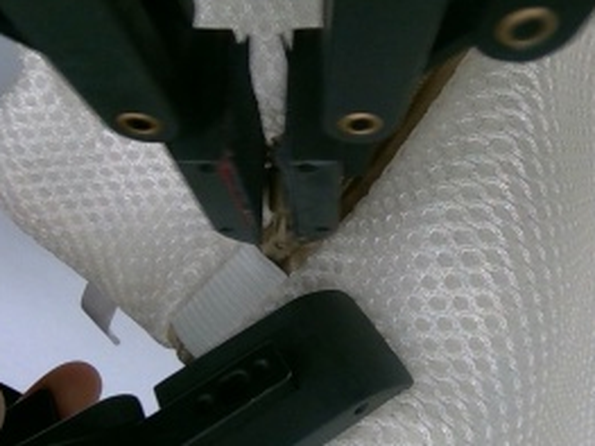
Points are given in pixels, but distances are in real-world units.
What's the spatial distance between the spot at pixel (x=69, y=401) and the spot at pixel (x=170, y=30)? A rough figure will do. 9 cm
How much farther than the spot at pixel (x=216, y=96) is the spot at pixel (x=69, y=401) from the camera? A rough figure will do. 5 cm
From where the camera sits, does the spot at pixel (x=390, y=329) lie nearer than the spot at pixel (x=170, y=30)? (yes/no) no
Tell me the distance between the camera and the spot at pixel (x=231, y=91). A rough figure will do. 8 cm
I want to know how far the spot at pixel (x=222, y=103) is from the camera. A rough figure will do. 7 cm
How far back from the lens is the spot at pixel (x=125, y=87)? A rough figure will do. 6 cm
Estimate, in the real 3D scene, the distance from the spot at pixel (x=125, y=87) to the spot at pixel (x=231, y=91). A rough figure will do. 2 cm
